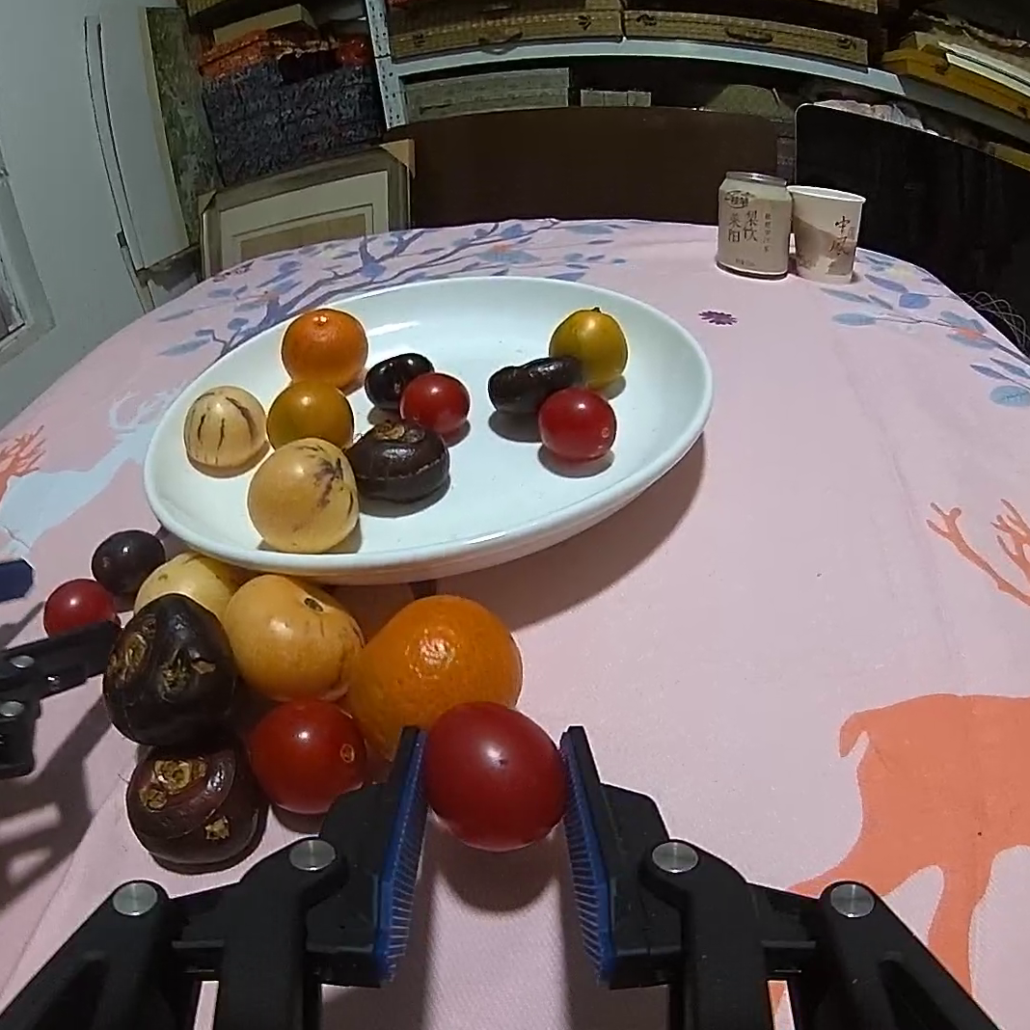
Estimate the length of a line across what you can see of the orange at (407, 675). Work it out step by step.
True size: about 4.4 cm
Opposite edges: (345, 701), (510, 634)
Size in the image = sqrt((510 - 345)^2 + (701 - 634)^2) = 178 px
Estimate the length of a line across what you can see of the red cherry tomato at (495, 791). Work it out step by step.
True size: about 2.9 cm
Opposite edges: (487, 702), (501, 849)
Size in the image = sqrt((501 - 487)^2 + (849 - 702)^2) = 148 px
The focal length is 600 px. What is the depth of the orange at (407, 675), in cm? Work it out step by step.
Distance = focal length * true size / size in the image = 600 * 4.4 / 178 = 14.8 cm
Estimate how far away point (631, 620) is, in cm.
18.6
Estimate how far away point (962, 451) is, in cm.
22.7
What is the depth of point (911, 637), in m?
0.16
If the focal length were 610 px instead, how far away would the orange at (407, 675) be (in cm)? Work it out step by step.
Distance = focal length * true size / size in the image = 610 * 4.4 / 178 = 15.1 cm
